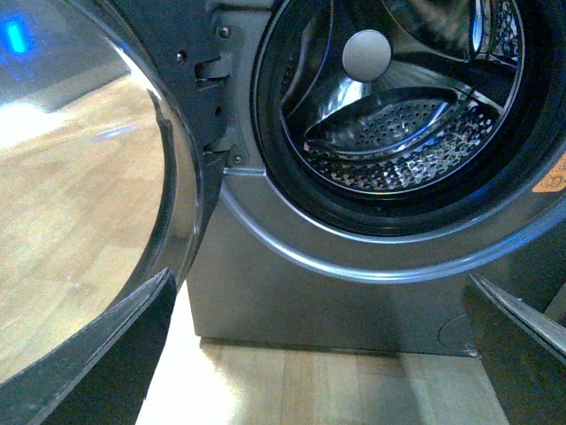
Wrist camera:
Query: Camera-to-point (271,131) range?
(A) 44.1 centimetres
(B) 27.4 centimetres
Result: A
Query: Point (409,167) — depth?
(A) 323.6 centimetres
(B) 69.6 centimetres
(C) 150.1 centimetres
(D) 697.8 centimetres
Result: B
Query: Estimate the camera's range to point (425,338).
(A) 98.7 centimetres
(B) 63.5 centimetres
(C) 153.6 centimetres
(D) 40.8 centimetres
Result: B
Query: What distance separates point (430,139) from the camera?
(A) 52.6 centimetres
(B) 79.3 centimetres
(C) 119.4 centimetres
(D) 34.9 centimetres
Result: B
Query: Measure point (351,131) to point (423,226), straight line.
(A) 39.7 centimetres
(B) 83.1 centimetres
Result: A
Query: Is point (331,230) more distant from the camera than 70 centimetres?
(A) Yes
(B) No
Result: B
Query: Distance from point (425,338) to point (331,230)?
(A) 14.6 centimetres
(B) 62.8 centimetres
(C) 7.0 centimetres
(D) 30.3 centimetres
Result: D
Query: I want the one farther from the camera, point (351,131) or point (423,226).
(A) point (423,226)
(B) point (351,131)
Result: B
